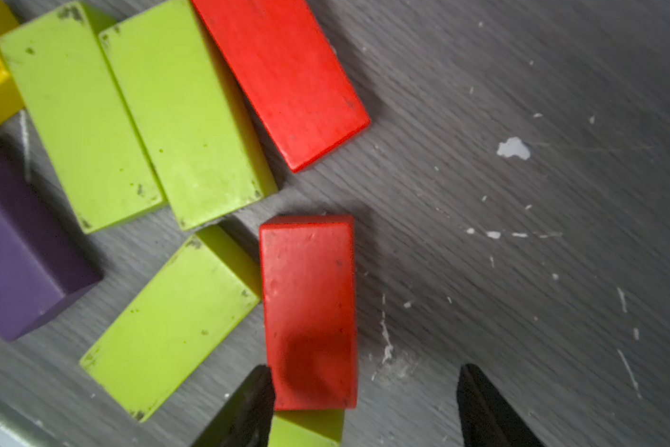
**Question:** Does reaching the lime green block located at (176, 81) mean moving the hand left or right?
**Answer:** Left

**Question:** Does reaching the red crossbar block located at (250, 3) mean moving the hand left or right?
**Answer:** Left

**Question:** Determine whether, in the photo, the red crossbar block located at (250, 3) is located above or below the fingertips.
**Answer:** Above

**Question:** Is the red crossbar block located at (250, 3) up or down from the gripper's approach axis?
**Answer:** Up

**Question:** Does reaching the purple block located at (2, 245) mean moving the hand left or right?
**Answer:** Left

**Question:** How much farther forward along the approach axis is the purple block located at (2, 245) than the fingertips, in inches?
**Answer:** 0.9 inches

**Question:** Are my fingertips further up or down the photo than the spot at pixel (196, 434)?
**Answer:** Up

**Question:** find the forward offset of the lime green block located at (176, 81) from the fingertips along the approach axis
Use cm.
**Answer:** 3.6 centimeters

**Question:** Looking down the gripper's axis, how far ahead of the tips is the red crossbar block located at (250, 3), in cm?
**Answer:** 4.2 centimeters

